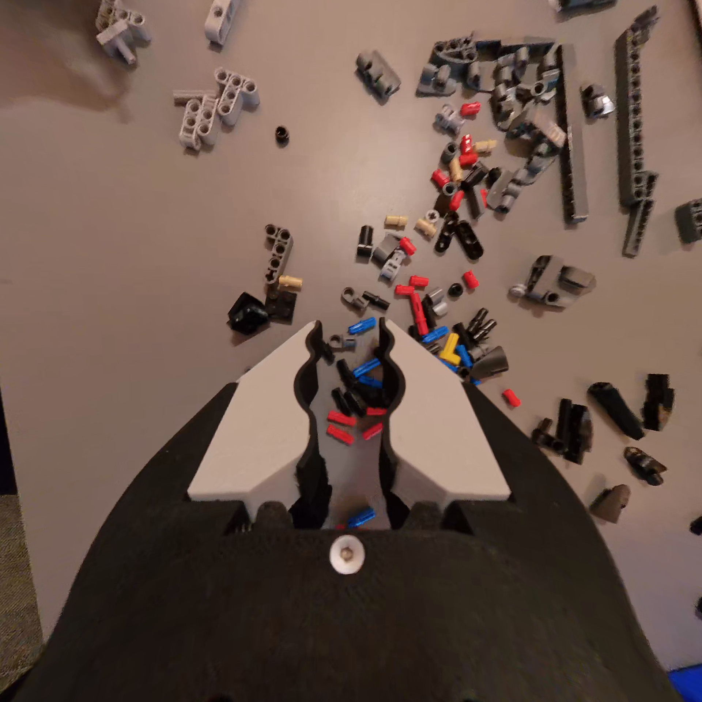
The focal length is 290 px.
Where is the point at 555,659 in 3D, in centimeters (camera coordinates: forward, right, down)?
(3.9, 2.7, 4.1)

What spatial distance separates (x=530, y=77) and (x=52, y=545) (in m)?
0.372

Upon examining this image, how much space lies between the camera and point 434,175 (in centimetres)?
16.7

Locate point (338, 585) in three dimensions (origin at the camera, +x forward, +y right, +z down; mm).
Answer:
(46, -2, 37)

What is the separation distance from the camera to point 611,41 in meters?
0.177

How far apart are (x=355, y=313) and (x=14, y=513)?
1293mm

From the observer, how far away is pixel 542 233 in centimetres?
17.3

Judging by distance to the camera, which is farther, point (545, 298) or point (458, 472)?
point (545, 298)

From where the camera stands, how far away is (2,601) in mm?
844

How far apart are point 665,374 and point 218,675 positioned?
233 mm

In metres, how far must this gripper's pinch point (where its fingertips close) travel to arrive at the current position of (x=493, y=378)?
0.089

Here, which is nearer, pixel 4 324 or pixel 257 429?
pixel 257 429

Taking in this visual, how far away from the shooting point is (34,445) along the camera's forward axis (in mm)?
155

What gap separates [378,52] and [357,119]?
1.50 inches

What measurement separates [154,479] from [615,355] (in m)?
0.227

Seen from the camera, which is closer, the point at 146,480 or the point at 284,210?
the point at 146,480

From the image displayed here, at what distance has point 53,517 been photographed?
154 mm

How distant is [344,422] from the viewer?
0.524 feet

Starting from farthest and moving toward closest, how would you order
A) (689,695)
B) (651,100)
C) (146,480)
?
(651,100), (689,695), (146,480)

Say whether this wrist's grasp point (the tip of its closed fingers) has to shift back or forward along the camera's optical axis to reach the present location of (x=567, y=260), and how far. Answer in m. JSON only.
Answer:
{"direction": "forward", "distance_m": 0.021}

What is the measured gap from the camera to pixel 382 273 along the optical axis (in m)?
0.164

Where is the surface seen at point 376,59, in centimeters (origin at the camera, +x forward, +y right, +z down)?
(16.7, 1.5, -16.5)

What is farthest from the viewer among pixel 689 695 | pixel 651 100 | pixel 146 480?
pixel 651 100

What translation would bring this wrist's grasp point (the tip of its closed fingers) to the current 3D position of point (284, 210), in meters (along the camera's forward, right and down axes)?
(0.013, -0.038, -0.064)

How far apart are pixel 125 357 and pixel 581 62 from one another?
314mm

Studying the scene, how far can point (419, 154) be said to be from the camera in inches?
6.71

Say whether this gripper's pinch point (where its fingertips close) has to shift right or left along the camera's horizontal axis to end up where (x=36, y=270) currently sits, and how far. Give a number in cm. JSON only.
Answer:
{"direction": "left", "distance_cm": 16.9}
